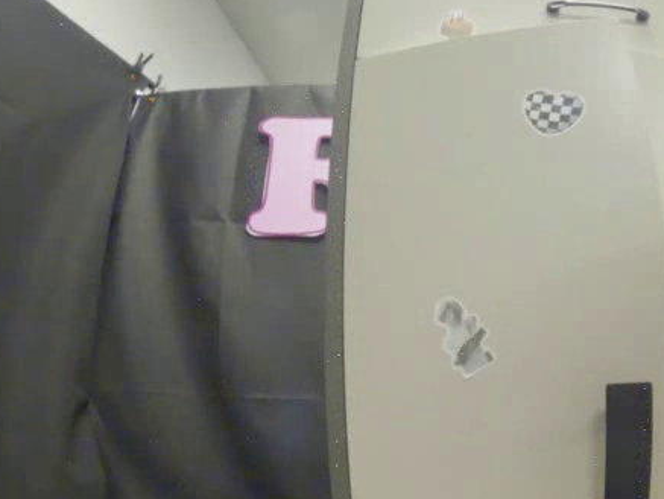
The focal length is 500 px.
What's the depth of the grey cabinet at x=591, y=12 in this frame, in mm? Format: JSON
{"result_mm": 457}

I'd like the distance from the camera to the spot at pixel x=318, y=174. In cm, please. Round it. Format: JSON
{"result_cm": 116}

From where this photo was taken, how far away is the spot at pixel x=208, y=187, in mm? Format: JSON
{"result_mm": 1161}

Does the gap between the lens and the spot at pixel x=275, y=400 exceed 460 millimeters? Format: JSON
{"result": true}

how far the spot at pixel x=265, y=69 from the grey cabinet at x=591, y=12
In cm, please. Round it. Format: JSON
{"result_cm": 295}

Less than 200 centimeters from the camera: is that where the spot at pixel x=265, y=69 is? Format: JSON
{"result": false}

